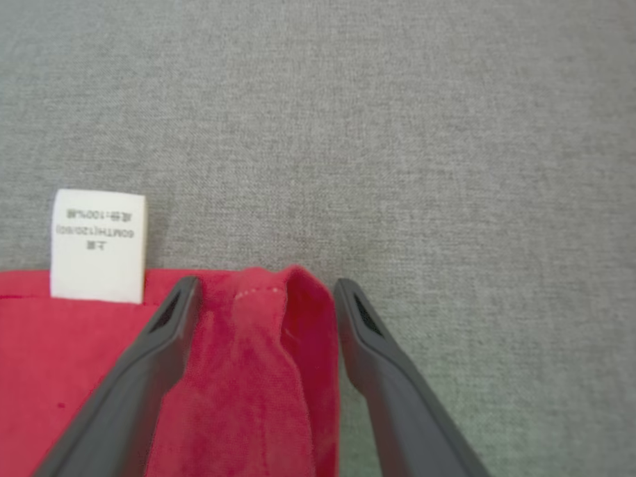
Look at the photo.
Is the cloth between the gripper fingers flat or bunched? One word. Bunched
How far is the spot at column 609, row 335 from where the picture was taken? Depth: 10.6 centimetres.
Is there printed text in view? Yes, on the tag.
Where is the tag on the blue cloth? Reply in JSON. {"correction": "the cloth is red, not blue", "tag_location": "along its top edge, on the left"}
Give me the direct distance from the white care label at column 99, row 246 to the spot at column 379, row 262. About 8.3 centimetres.
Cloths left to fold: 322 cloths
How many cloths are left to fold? 322 cloths
Now determine: the spot at column 577, row 192 or the white care label at column 99, row 246, which is farther from the camera? It's the spot at column 577, row 192.
